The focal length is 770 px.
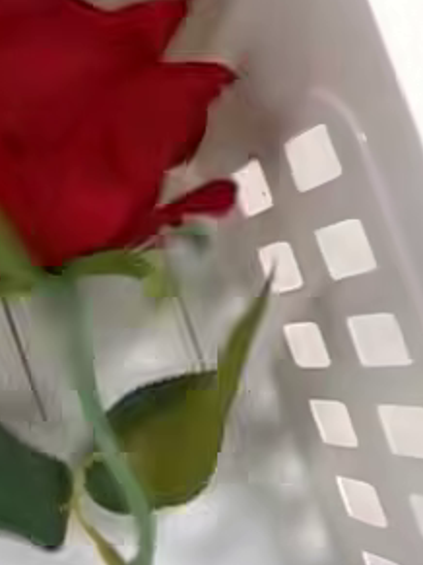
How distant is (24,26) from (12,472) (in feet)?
0.421

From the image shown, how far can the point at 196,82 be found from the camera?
0.159m

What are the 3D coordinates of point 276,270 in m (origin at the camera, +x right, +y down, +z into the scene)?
(0.020, -0.004, 0.233)

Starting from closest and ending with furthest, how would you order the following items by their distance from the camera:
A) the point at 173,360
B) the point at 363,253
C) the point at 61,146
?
the point at 61,146, the point at 363,253, the point at 173,360

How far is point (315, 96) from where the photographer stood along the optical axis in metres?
0.187

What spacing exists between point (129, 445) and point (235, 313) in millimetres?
67

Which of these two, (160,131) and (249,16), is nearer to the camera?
(160,131)

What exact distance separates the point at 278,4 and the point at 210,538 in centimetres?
16.0

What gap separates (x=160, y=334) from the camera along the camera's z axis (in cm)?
24.5

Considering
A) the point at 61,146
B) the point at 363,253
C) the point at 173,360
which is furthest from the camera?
the point at 173,360

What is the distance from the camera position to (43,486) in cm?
22.0

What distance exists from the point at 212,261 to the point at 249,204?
0.026 metres

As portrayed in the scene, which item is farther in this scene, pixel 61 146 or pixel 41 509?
pixel 41 509

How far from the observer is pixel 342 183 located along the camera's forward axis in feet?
0.626

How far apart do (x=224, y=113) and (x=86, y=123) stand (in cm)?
8.9

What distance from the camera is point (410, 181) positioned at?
16.8 centimetres

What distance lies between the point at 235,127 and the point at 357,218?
0.056 meters

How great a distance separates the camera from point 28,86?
0.143m

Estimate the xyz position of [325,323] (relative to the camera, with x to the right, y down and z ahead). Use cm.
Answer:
(3.3, 1.1, 21.9)

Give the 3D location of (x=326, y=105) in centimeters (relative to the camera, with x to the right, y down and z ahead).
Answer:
(2.9, -4.4, 18.6)

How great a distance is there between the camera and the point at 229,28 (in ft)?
0.687

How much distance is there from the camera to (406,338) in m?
0.187
